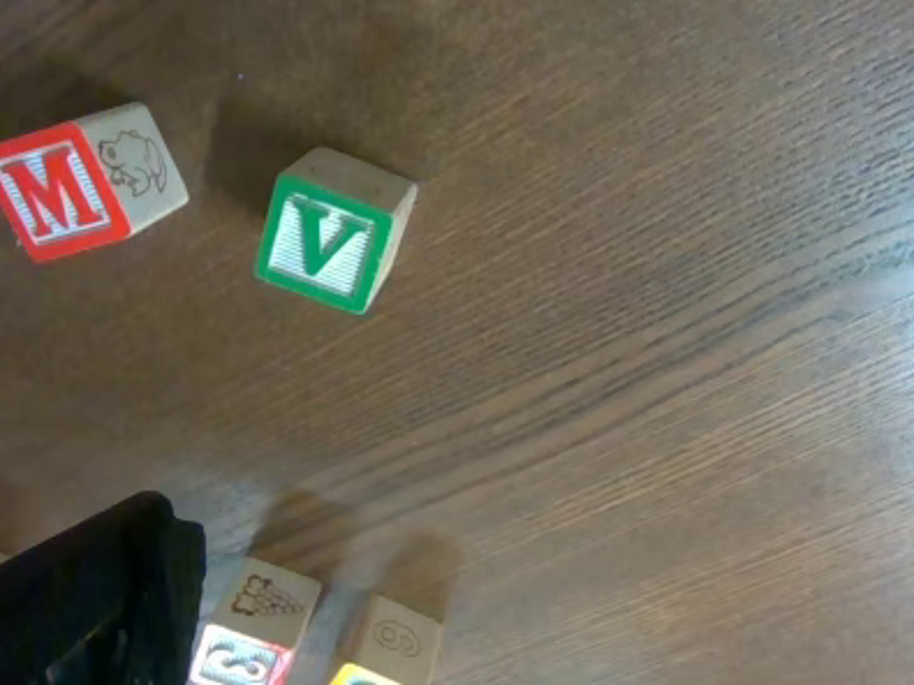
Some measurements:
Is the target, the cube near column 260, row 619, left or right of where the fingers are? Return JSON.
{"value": "left"}
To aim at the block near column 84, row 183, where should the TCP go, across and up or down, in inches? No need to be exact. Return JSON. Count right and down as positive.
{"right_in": -4, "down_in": -1}
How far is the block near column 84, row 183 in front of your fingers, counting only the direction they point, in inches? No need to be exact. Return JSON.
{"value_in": 4}
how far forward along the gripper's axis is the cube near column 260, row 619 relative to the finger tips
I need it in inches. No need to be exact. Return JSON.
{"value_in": 4}
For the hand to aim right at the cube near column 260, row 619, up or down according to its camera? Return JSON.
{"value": "down"}
